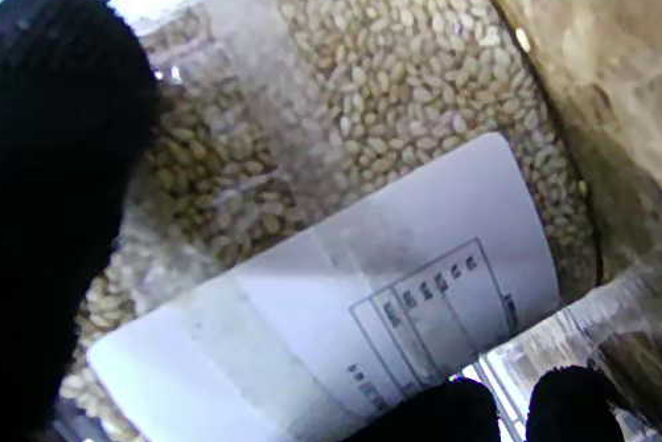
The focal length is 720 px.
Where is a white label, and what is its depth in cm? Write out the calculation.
Position in the image: (353, 314)
Endpoints: (143, 431), (537, 218)
Size in pixels = sqrt((537 - 143)^2 + (431 - 218)^2) = 448 px
Actual size: about 6.1 cm
Depth = focal length * actual size / size in pixels = 720 * 6.1 / 448 = 9.8 cm
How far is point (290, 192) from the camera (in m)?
0.091
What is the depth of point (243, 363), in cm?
9.4
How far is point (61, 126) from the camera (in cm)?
7.1
